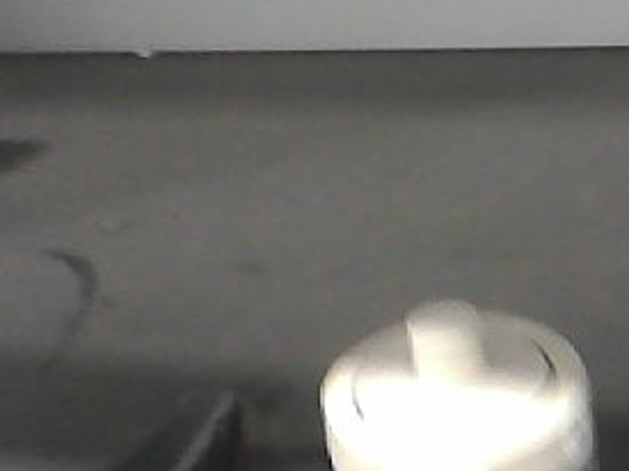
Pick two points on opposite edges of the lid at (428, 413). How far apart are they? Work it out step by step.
Actual size ~ 8.0 cm
Endpoints: (324, 423), (587, 400)
Size in pixels = sqrt((587 - 324)**2 + (423 - 400)**2) = 264 px
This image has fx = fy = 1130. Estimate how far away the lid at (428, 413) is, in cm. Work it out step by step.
Distance = focal length * actual size / size in pixels = 1130 * 8.0 / 264 = 34.2 cm
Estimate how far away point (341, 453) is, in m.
0.338
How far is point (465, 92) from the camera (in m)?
0.883
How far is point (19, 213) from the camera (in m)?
0.750
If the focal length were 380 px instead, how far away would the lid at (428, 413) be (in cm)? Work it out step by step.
Distance = focal length * actual size / size in pixels = 380 * 8.0 / 264 = 11.5 cm
